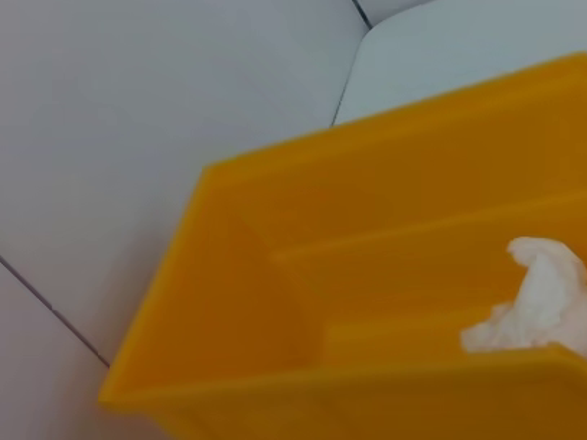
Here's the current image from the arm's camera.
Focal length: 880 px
> As seen in the photo, which lies farther from the camera: point (530, 403) or point (244, 287)?
point (244, 287)
> How far does point (550, 437) lie from the point of view of this shot in inches? Number only.
10.9
> Depth estimate for point (478, 424), please. Use inches. Number only.
11.1
